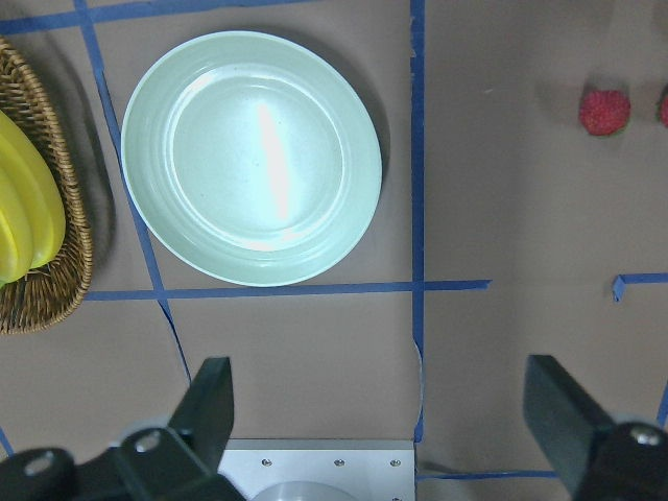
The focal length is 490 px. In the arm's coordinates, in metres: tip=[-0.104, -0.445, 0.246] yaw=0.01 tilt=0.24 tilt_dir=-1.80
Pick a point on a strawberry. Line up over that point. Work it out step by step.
Strawberry: at (603, 109)
Where the gripper would land: (380, 170)
Gap right in the image ≈ 0.149 m
Gap up in the image ≈ 0.045 m
Image right, in the arm's axes = (cos(yaw), sin(yaw)) = (cos(0.01), sin(0.01)) = (1.000, 0.010)
Image up, in the arm's axes = (-sin(yaw), cos(yaw)) = (-0.010, 1.000)
Move = gap right × image right + gap up × image up = 0.149 × (1.000, 0.010) + 0.045 × (-0.010, 1.000) = (0.149, 0.046) m
Goal = tip + move = (-0.104, -0.445) + (0.149, 0.046) = (0.045, -0.399) m
Distance to move = √(0.149² + 0.046²) = 0.156 m
Already lined up (within 0.02 m)? 0.156 ≥ 0.02, so no
